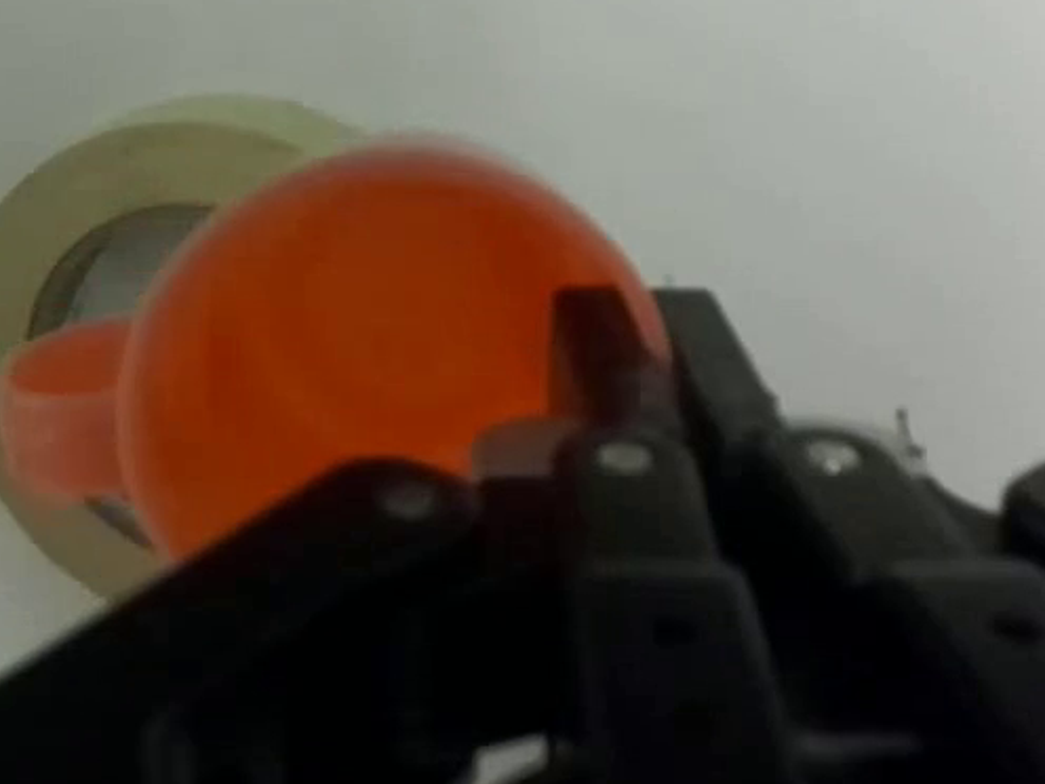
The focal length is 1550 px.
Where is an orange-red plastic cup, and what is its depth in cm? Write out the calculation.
Location: (331, 340)
Edges: (62, 494), (578, 212)
Size in pixels = √((578 − 62)² + (494 − 212)²) = 588 px
Actual size ≈ 7.7 cm
Distance from the camera = focal length × actual size ÷ size in pixels = 1550 × 7.7 ÷ 588 = 20.3 cm
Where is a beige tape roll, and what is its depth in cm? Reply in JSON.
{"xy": [192, 150], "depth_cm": 30.2}
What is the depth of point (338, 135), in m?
0.310
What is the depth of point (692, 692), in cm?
9.2
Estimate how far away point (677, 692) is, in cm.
9.2
